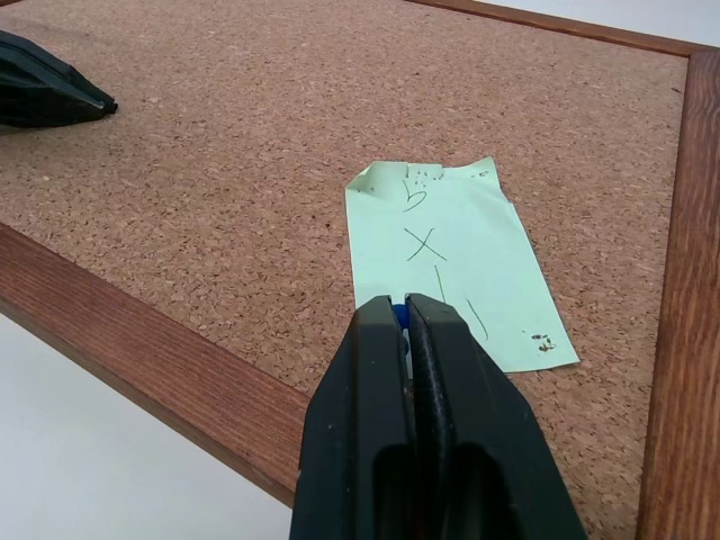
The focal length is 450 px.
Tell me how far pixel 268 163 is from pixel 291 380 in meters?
0.087

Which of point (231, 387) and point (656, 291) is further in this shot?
point (656, 291)

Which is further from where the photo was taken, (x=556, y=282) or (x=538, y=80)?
(x=538, y=80)

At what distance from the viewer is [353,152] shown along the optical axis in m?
0.165

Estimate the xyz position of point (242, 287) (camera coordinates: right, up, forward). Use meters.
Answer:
(-0.030, -0.005, 0.120)

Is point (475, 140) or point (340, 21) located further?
point (340, 21)

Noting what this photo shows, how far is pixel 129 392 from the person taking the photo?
0.338 feet

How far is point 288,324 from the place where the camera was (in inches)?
4.41

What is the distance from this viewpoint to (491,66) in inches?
8.66

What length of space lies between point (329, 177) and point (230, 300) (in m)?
0.060

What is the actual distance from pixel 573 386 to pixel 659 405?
0.018 meters

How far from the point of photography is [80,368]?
113 millimetres

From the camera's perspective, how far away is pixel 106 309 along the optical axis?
11.3 cm

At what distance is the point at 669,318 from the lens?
114mm

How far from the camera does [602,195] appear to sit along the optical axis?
0.497 ft

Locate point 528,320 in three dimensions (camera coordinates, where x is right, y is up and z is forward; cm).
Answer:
(4.5, -1.3, 11.4)
